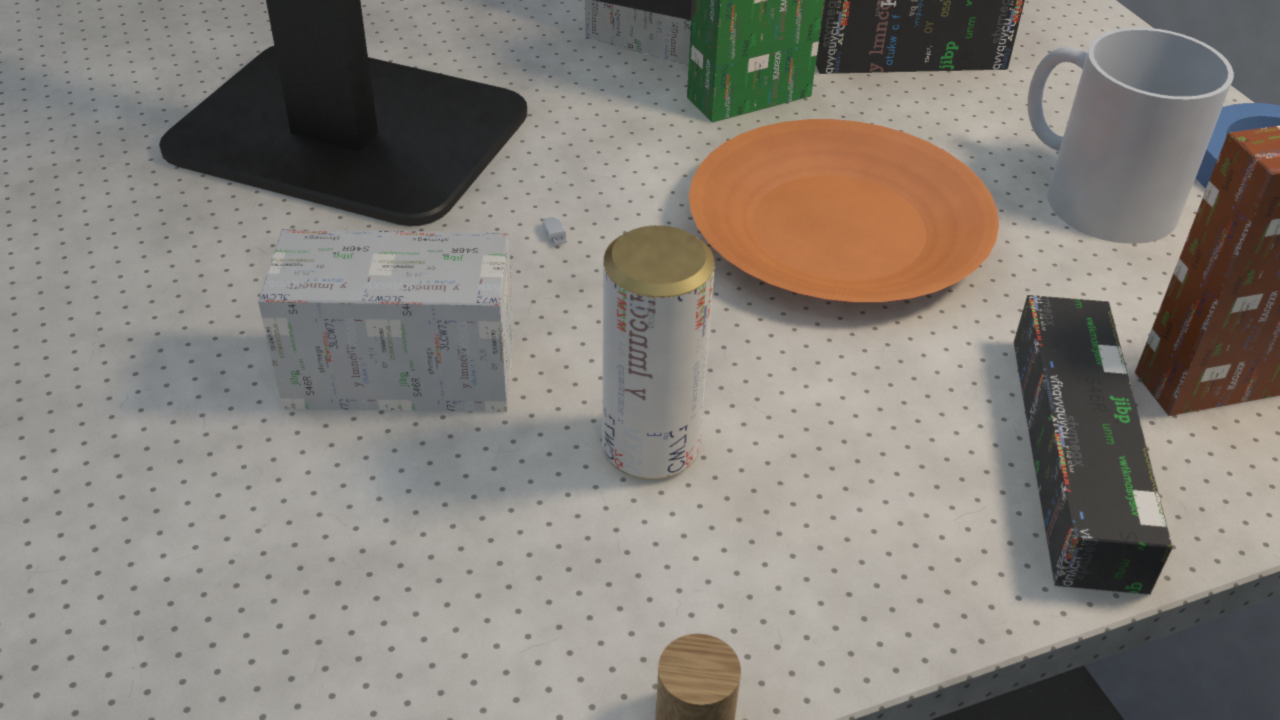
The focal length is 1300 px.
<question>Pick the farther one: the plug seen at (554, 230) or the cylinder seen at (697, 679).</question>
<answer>The plug.</answer>
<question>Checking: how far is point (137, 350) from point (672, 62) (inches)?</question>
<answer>Roughly 18.3 in.</answer>
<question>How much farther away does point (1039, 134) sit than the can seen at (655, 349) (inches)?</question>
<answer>Roughly 10.7 in.</answer>
